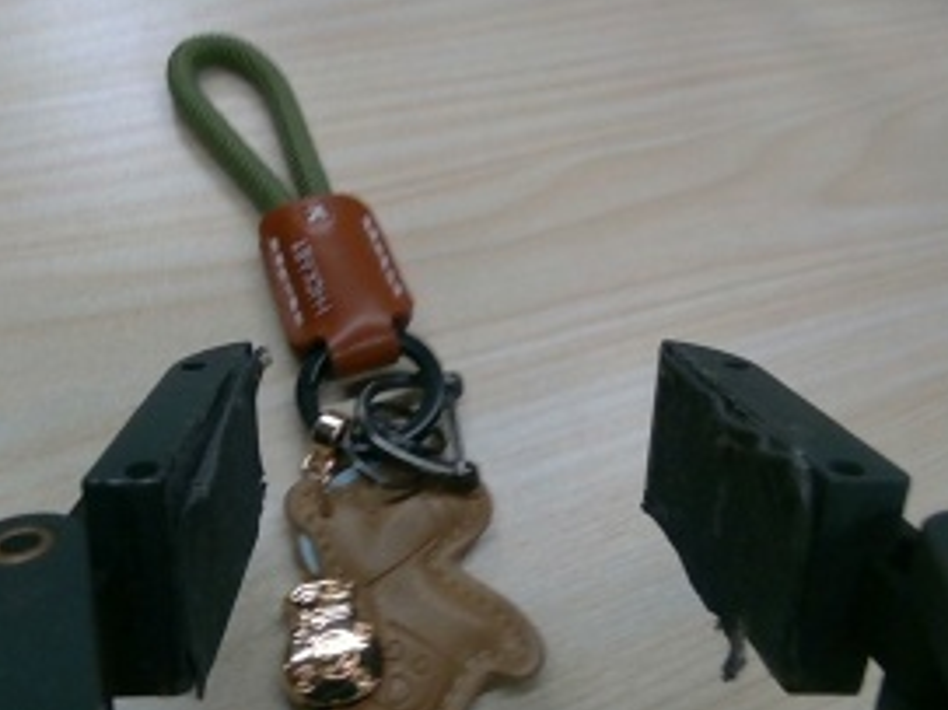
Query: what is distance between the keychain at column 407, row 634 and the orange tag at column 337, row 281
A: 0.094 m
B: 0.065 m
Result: B
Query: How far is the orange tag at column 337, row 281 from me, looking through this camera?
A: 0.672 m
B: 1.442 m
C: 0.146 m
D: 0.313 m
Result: C
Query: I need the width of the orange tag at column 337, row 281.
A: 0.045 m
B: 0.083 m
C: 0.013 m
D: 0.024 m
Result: D
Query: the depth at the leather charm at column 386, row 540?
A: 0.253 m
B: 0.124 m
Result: B
